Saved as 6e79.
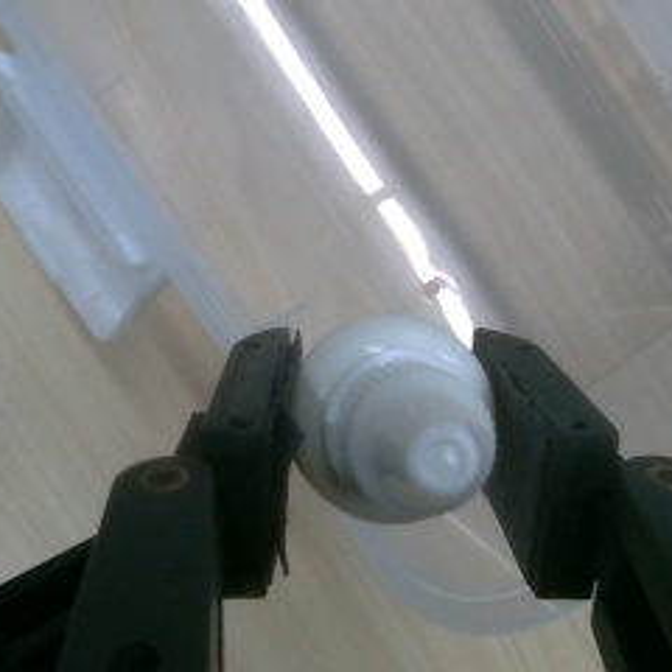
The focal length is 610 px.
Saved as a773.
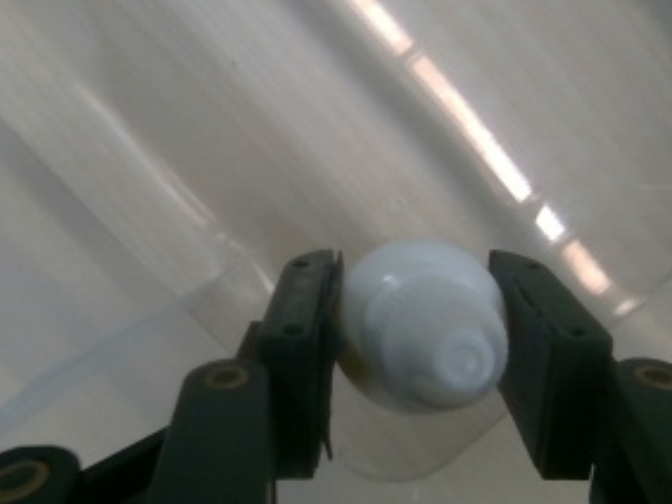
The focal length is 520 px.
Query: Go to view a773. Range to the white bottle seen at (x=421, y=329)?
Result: Close to 77 millimetres.
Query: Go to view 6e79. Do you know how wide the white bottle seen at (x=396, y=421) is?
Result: 27 millimetres
